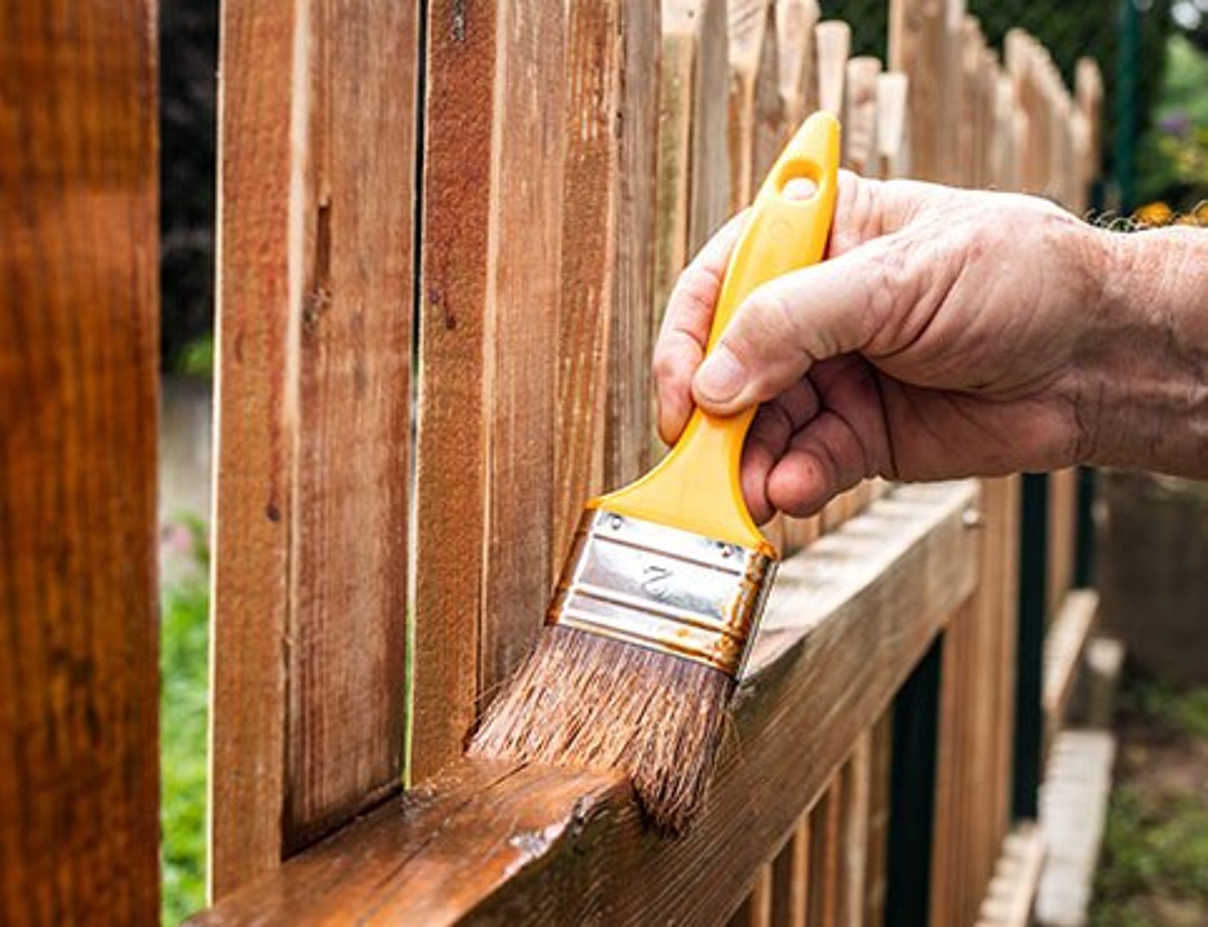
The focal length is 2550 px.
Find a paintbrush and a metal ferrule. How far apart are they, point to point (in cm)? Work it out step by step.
Paintbrush: at (670, 564), depth ≈ 64.4 cm
Metal ferrule: at (662, 590), depth ≈ 64.2 cm
Gap across the image ≈ 0.7 cm
Depth gap = 64.4 − 64.2 = 0.2 cm
Total distance = √(gap across the image² + depth gap²) = √(0.7² + 0.2²) = 0.7 cm
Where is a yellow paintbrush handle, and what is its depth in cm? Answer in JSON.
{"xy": [753, 264], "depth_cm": 69.8}
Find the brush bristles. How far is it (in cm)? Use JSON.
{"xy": [615, 717], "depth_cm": 63.6}
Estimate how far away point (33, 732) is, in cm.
46.9
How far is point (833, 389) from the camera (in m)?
0.791
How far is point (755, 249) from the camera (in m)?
0.700
